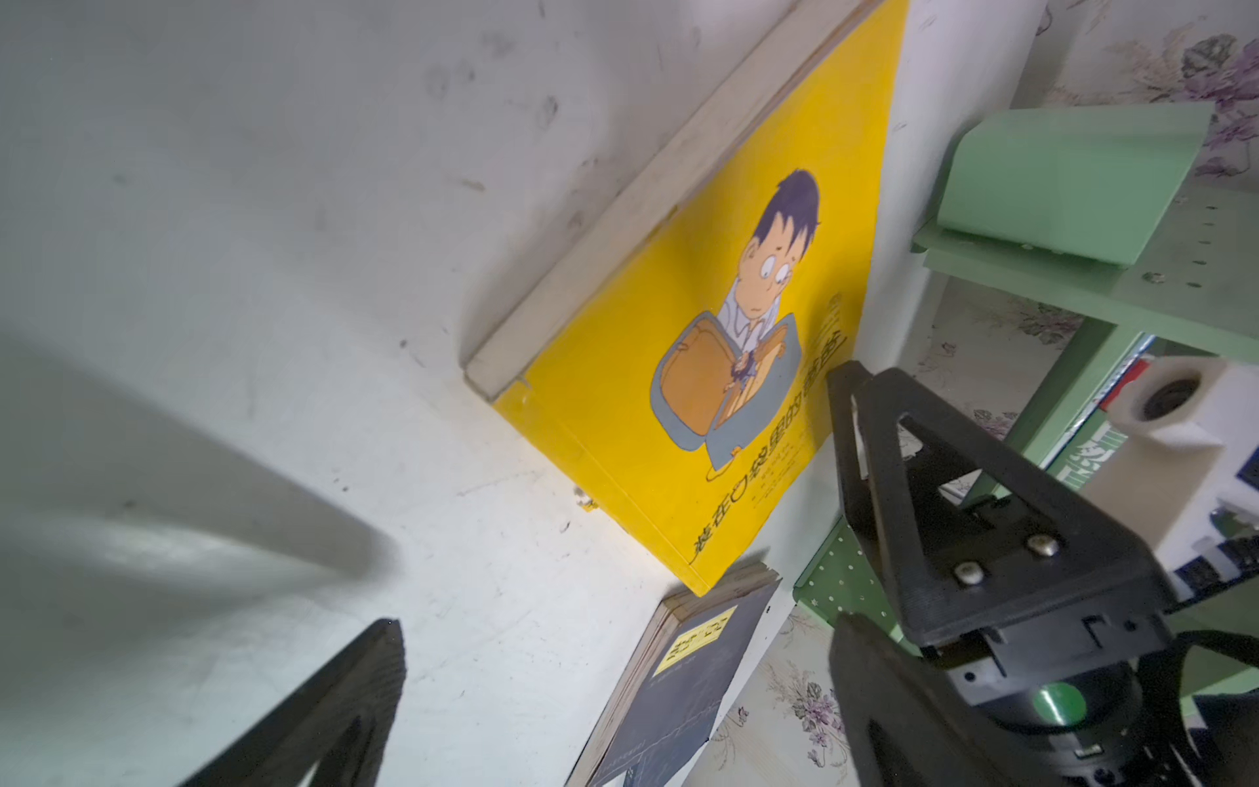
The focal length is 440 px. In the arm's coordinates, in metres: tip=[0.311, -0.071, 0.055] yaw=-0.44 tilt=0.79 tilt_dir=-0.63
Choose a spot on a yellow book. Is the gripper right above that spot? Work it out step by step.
Yellow book: pixel (671, 400)
Going straight down, the gripper lands at: (502, 508)
Gap right in the picture ≈ 0.051 m
Gap up in the picture ≈ 0.017 m
Picture right, in the arm's axes = (cos(yaw), sin(yaw)) = (cos(-0.44), sin(-0.44)) = (0.905, -0.426)
Picture up, in the arm's axes = (-sin(yaw), cos(yaw)) = (0.426, 0.905)
Move = gap right × picture right + gap up × picture up = 0.051 × (0.905, -0.426) + 0.017 × (0.426, 0.905) = (0.053, -0.006) m
Target = tip + move = (0.311, -0.071) + (0.053, -0.006) = (0.364, -0.077) m
Distance to move = √(0.053² + (-0.006)²) = 0.053 m
Lined up (within 0.02 m)? 0.053 ≥ 0.02, so no
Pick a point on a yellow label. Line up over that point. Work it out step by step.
Yellow label: pixel (675, 654)
Going straight down, the gripper lands at: (502, 508)
Gap right in the picture ≈ 0.083 m
Gap up in the picture ≈ -0.183 m
Picture right, in the arm's axes = (cos(yaw), sin(yaw)) = (cos(-0.44), sin(-0.44)) = (0.905, -0.426)
Picture up, in the arm's axes = (-sin(yaw), cos(yaw)) = (0.426, 0.905)
Move = gap right × picture right + gap up × picture up = 0.083 × (0.905, -0.426) + (-0.183) × (0.426, 0.905) = (-0.003, -0.201) m
Target = tip + move = (0.311, -0.071) + (-0.003, -0.201) = (0.308, -0.272) m
Distance to move = √((-0.003)² + (-0.201)²) = 0.201 m
Lined up before the move (within 0.02 m)? 0.201 ≥ 0.02, so no
